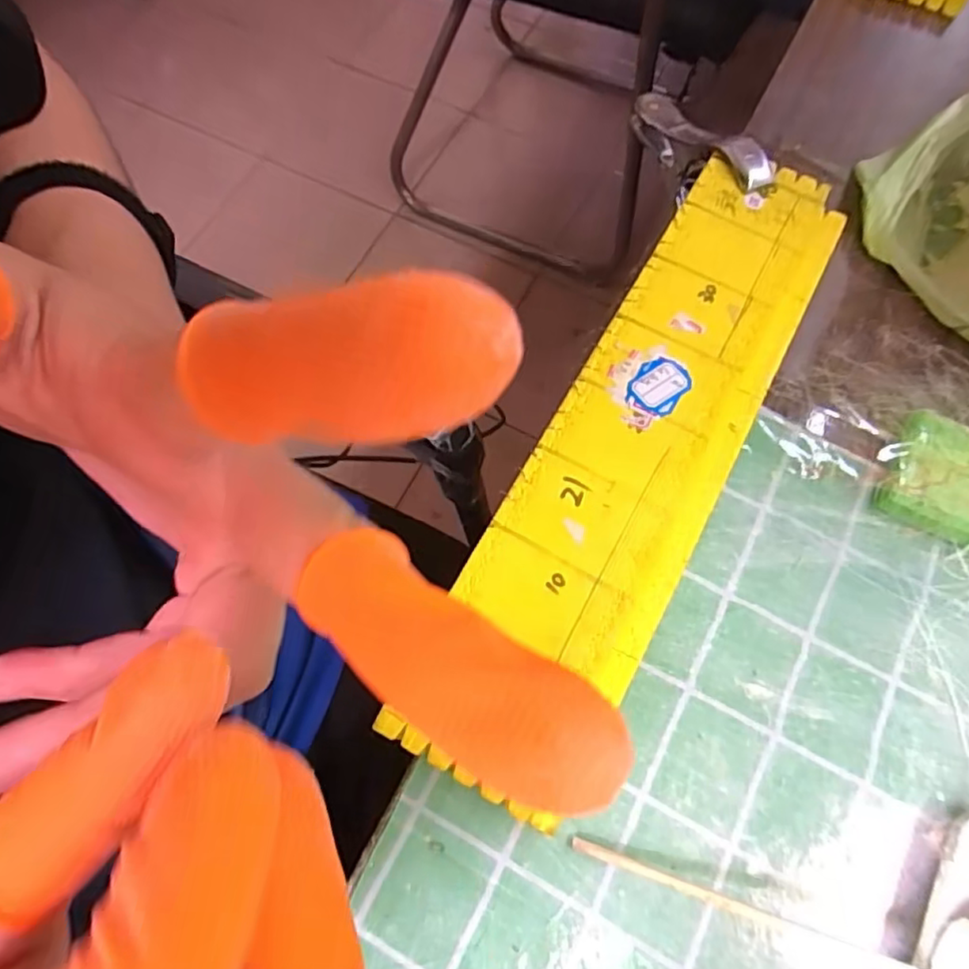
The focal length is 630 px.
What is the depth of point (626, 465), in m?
0.277
